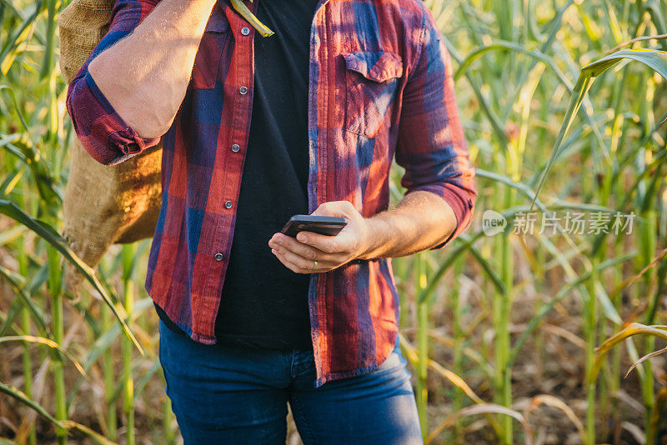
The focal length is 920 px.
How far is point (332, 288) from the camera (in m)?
1.566
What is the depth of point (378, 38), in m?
1.581
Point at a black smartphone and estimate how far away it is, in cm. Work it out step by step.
Pixel: (313, 225)
Opposite edges: (283, 227), (347, 222)
Size in pixels = √((347 - 283)² + (227 - 222)²) = 64 px
Actual size ≈ 9.5 cm
Distance from the camera = focal length · actual size / size in pixels = 920 · 9.5 / 64 = 136.6 cm
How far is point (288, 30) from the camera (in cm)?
155.0
